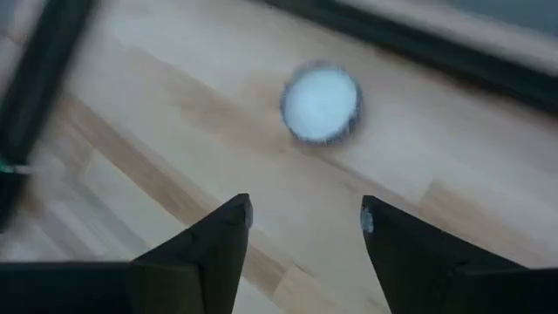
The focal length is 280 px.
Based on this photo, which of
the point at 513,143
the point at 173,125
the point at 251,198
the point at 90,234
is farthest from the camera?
the point at 90,234

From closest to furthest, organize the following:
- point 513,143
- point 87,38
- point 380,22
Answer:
point 513,143
point 380,22
point 87,38

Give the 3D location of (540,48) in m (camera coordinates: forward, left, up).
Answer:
(0.185, -0.172, 0.072)

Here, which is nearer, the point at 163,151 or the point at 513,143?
the point at 513,143

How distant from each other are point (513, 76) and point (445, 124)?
0.161 ft

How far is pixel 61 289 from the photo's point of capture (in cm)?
3.6

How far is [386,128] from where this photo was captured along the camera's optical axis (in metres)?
0.223

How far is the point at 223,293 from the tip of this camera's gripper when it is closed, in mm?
46

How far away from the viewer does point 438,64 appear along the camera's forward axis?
0.206 metres

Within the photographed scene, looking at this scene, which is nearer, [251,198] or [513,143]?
[513,143]

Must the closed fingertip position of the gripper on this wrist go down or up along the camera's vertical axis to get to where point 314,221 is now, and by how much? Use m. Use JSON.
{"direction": "down", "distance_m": 0.036}

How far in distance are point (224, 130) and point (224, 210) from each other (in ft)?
0.647

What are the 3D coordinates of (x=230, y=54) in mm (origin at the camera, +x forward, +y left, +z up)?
(283, 48, 103)

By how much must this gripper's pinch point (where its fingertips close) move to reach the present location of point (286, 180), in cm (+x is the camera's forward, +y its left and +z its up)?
(14.1, 0.4, -0.2)

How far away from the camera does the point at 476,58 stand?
0.634 feet

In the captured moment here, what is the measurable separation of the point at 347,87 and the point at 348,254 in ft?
0.426

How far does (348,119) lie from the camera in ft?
0.667

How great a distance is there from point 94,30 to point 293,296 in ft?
1.296

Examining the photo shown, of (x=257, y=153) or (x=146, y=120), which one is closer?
(x=257, y=153)

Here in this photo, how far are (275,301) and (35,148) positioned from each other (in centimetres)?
38.5

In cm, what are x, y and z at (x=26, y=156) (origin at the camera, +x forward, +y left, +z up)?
(38.2, 34.3, 0.1)

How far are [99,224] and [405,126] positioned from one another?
343 mm

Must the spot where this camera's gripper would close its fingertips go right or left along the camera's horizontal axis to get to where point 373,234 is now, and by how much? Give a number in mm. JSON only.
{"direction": "right", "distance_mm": 21}

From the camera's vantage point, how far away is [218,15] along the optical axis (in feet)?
0.959

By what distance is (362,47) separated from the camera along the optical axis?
0.235 m

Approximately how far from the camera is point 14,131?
38.5 centimetres

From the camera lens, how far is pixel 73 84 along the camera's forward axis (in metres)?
0.368
